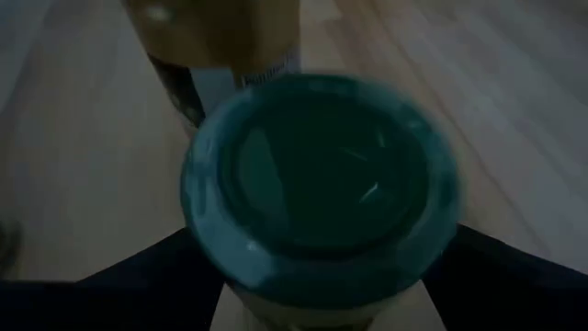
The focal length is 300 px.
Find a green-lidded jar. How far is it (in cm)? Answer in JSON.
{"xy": [322, 188], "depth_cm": 6.3}
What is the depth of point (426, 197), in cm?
6.2
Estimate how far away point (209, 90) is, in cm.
10.2
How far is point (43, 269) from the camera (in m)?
0.151
